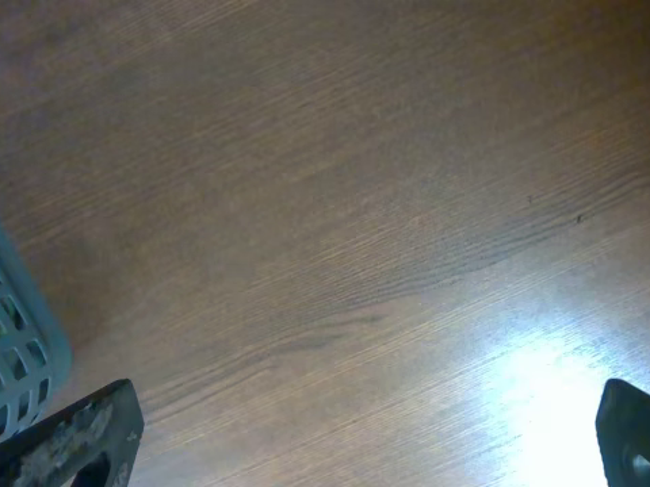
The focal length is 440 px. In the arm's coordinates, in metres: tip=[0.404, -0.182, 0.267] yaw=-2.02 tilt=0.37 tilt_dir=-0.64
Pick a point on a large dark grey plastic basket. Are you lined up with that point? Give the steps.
Large dark grey plastic basket: at (8, 367)
Spot straight below the gripper: (351, 264)
Gap right in the image ≈ -0.224 m
Gap up in the image ≈ -0.059 m
Image right, in the arm's axes = (cos(yaw), sin(yaw)) = (cos(-2.02), sin(-2.02)) = (-0.434, -0.901)
Image up, in the arm's axes = (-sin(yaw), cos(yaw)) = (0.901, -0.434)
Move = gap right × image right + gap up × image up = -0.224 × (-0.434, -0.901) + (-0.059) × (0.901, -0.434) = (0.044, 0.227) m
Goal = tip + move = (0.404, -0.182) + (0.044, 0.227) = (0.448, 0.045) m
Distance to move = √(0.044² + 0.227²) = 0.231 m
Lined up (within 0.02 m)? 0.231 ≥ 0.02, so no
